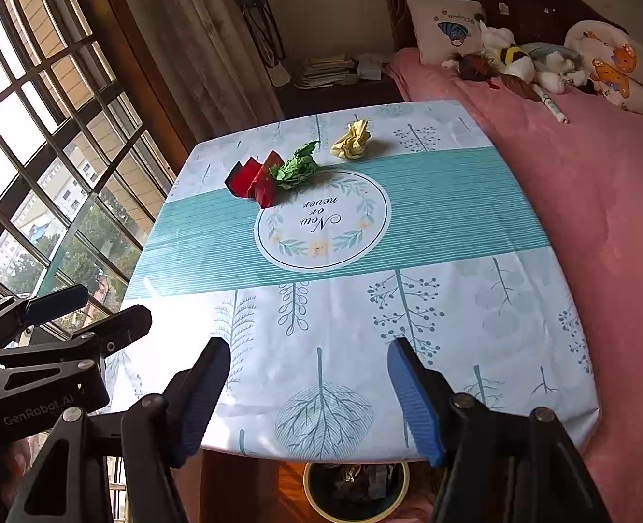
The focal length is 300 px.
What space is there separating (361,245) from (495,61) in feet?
4.022

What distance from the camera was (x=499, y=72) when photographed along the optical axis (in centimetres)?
91.5

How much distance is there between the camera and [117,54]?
628 millimetres

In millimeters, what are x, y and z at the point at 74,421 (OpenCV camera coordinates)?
(-74, 48, 57)

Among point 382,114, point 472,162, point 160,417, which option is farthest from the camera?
point 382,114

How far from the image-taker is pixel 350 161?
51.6 centimetres

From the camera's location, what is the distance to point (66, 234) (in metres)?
0.547

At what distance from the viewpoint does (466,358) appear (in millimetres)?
291

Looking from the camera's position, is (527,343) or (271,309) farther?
(271,309)

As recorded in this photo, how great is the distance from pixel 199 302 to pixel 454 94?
3.397 feet

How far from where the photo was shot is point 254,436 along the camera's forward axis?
0.287 m

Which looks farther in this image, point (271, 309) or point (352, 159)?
point (352, 159)

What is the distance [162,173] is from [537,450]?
1.198 metres

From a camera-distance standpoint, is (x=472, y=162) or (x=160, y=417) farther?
(x=472, y=162)

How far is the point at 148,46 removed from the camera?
685mm

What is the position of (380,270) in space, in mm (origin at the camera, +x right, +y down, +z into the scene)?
(75, 12, 373)

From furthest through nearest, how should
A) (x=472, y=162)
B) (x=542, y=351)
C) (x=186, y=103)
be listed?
(x=186, y=103) → (x=472, y=162) → (x=542, y=351)

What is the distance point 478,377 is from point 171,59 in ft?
4.031

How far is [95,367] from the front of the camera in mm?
88

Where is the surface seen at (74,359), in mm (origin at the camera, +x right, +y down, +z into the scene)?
(-109, 44, 94)

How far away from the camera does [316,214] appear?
1.488 ft

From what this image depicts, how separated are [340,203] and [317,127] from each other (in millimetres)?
262

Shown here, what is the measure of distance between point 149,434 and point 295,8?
5.579ft
